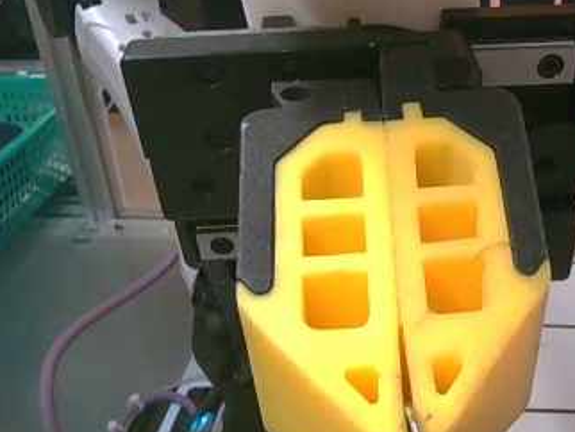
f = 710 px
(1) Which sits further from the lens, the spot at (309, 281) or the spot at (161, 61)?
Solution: The spot at (161, 61).
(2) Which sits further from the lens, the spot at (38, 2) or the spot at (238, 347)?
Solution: The spot at (38, 2).
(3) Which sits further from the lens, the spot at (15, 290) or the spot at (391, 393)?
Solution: The spot at (15, 290).
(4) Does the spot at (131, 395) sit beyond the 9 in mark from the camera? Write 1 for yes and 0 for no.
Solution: 1
